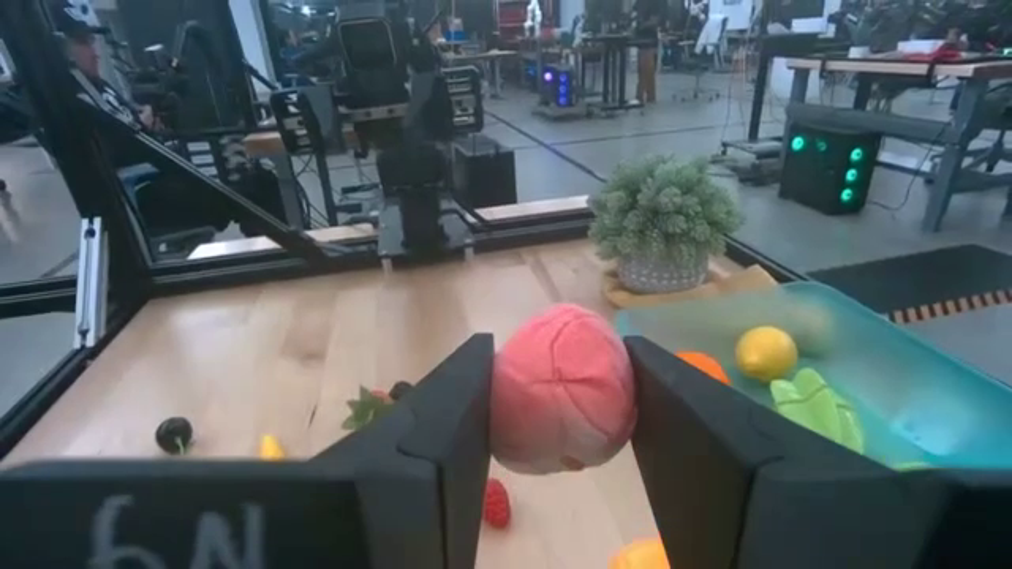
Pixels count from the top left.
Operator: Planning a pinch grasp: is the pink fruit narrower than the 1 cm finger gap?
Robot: No
